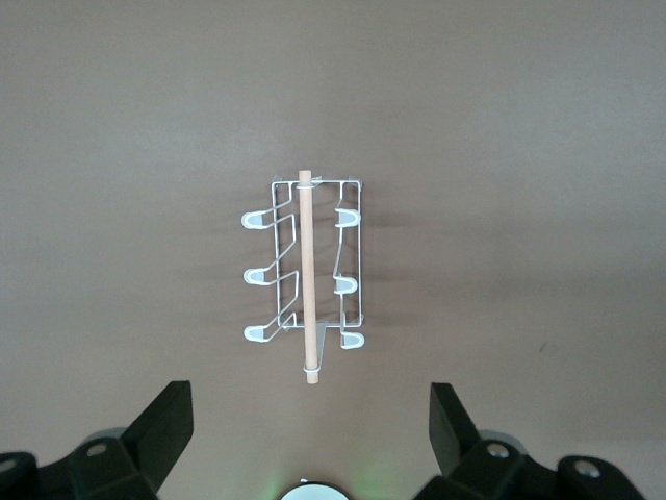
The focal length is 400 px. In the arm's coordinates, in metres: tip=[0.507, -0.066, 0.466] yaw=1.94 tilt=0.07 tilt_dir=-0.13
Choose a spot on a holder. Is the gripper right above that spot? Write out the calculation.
Holder: at (347, 284)
Spot straight below the gripper: (339, 250)
Error right in the image ≈ 0.012 m
Error up in the image ≈ -0.020 m
Image right, in the arm's axes = (cos(yaw), sin(yaw)) = (cos(1.94), sin(1.94)) = (-0.361, 0.933)
Image up, in the arm's axes = (-sin(yaw), cos(yaw)) = (-0.933, -0.361)
Move = error right × image right + error up × image up = 0.012 × (-0.361, 0.933) + (-0.020) × (-0.933, -0.361) = (0.014, 0.018) m
New position = tip + move = (0.507, -0.066) + (0.014, 0.018) = (0.521, -0.048) m
Distance to move = √(0.014² + 0.018²) = 0.023 m
Lined up (within 0.02 m)? 0.023 ≥ 0.02, so no
